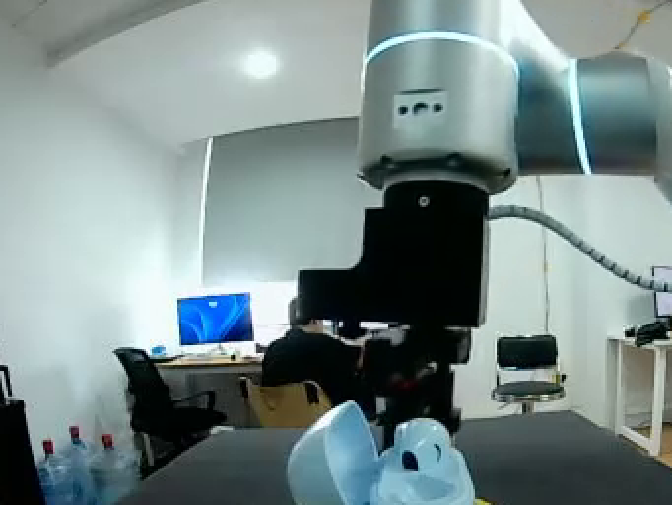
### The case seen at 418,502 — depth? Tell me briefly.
8.8 cm or so.

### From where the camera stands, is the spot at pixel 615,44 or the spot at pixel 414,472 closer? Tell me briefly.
The nearer one is the spot at pixel 414,472.

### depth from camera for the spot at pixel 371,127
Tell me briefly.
The camera is 22.3 cm from the spot at pixel 371,127.

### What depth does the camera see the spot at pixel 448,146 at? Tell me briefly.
It's 19.6 cm away.

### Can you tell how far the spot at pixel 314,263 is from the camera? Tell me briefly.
Roughly 292.2 cm from the viewpoint.

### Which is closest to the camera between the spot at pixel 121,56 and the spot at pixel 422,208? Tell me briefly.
It looks like the spot at pixel 422,208 is nearer.

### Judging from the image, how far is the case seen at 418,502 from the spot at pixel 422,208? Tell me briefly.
It's about 15.3 cm.

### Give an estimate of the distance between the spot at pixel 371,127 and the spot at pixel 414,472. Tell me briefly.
The distance is about 17.9 cm.

